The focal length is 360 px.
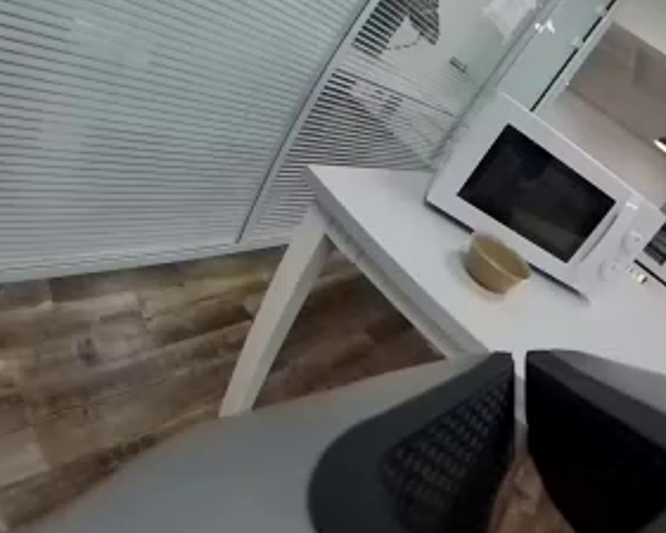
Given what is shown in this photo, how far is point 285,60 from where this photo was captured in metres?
0.891

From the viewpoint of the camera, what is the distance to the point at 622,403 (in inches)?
2.45

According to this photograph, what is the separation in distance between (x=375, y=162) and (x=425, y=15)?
655 millimetres

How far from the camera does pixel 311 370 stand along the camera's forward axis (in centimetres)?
129.4

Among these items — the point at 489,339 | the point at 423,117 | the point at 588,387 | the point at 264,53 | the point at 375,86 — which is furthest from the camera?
the point at 423,117

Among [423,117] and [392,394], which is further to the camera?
[423,117]

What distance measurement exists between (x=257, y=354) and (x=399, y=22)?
0.972 meters

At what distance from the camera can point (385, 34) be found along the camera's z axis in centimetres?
95.8

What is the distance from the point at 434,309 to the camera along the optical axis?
1.420ft

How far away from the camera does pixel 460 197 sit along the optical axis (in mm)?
588

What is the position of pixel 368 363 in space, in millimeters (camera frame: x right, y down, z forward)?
(118, 362, 1392)

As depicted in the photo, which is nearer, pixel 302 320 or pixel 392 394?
pixel 392 394

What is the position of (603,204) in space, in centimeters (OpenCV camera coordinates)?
(46.8, -9.4, 50.4)

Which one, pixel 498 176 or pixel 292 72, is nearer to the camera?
pixel 498 176

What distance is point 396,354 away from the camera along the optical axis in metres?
1.470

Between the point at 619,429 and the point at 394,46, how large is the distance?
47.85 inches

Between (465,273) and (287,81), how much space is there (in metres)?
0.756

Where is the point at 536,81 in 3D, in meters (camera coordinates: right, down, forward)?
(1.132, -1.091, 1.678)

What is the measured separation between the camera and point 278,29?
80.5 cm

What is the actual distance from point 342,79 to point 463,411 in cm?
112.7

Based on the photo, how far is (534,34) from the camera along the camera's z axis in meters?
1.290

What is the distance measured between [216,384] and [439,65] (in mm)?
1307

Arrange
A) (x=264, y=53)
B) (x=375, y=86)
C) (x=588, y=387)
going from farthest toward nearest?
1. (x=375, y=86)
2. (x=264, y=53)
3. (x=588, y=387)
